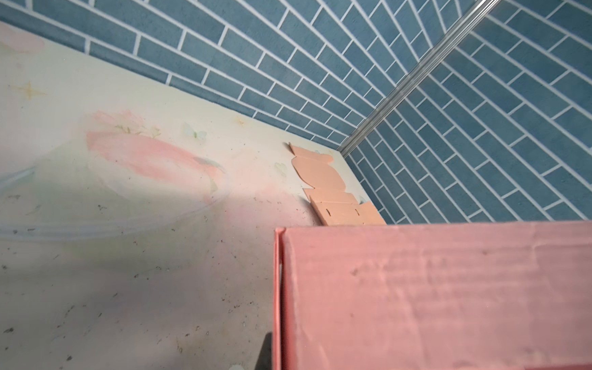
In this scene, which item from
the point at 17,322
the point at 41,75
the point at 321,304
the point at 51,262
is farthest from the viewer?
the point at 41,75

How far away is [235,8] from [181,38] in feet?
0.361

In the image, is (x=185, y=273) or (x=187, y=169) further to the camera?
(x=187, y=169)

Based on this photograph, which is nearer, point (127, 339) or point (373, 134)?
point (127, 339)

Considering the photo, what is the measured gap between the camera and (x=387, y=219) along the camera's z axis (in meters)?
0.813

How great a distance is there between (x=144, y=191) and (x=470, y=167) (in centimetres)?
79.0

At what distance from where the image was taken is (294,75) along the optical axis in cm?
59.8

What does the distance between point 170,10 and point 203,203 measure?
31.3cm

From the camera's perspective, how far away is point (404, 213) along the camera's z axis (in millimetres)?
783

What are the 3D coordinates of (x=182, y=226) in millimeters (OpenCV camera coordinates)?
(-142, 49, 272)

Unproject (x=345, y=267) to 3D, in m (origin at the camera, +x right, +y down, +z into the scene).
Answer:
(0.014, 0.022, 0.063)

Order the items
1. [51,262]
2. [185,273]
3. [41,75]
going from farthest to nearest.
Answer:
[41,75]
[185,273]
[51,262]

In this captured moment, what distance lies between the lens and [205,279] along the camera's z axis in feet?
0.813

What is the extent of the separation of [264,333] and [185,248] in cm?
13.2

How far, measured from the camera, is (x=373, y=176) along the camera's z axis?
2.844 ft

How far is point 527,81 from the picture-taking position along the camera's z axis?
631mm

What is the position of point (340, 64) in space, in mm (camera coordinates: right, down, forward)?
(114, -290, 641)

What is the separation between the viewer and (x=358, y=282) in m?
0.060

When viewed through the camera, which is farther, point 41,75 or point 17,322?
point 41,75

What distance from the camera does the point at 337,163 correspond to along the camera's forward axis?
0.794 meters

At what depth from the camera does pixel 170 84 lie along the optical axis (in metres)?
0.476

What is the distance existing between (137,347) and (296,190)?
1.234ft

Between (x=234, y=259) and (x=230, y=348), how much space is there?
3.83 inches
